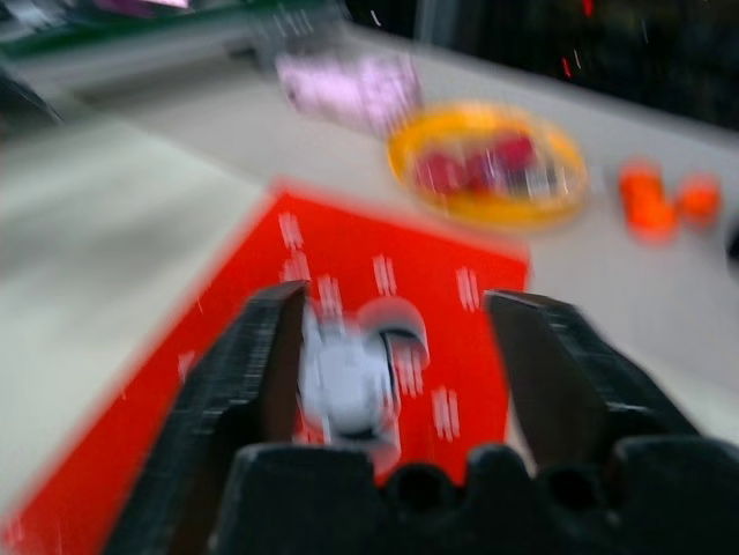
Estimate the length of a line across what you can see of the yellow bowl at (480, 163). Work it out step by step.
Physical size ≈ 18.2 cm
Opposite edges: (388, 154), (587, 174)
Size in the image = √((587 − 388)² + (174 − 154)²) = 200 px
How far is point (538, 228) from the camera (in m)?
0.371
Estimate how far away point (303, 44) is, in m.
0.624
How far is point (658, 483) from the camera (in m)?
0.054
